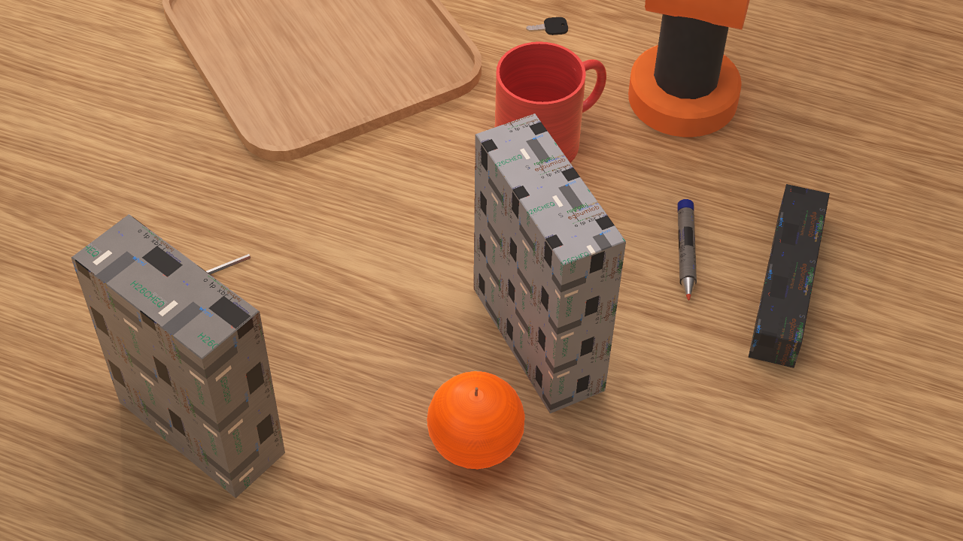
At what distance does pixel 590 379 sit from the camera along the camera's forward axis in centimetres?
128.6

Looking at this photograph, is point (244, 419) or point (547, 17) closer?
point (244, 419)

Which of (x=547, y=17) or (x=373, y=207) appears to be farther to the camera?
(x=547, y=17)

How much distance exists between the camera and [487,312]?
1.37 meters

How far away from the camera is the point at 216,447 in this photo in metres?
1.19

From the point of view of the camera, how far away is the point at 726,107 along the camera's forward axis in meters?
1.49

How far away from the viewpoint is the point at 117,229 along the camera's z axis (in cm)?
115.5

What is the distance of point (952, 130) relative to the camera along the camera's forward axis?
4.993ft

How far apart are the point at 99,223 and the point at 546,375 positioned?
48.1 cm

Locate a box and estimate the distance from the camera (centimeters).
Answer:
[183, 353], 109.9 centimeters

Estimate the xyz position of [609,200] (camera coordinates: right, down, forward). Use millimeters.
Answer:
(128, -70, 1455)

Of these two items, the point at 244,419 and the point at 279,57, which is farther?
the point at 279,57

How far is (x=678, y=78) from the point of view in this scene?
147.8 cm

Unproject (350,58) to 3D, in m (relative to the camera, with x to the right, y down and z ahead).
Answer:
(-0.141, -0.230, 1.575)

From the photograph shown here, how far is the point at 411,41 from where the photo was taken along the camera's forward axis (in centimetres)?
159.2

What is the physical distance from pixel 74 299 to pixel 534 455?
46.1 centimetres

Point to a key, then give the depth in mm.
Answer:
(551, 26), 1610 mm

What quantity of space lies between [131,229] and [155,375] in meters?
0.12

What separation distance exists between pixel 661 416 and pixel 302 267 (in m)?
0.37
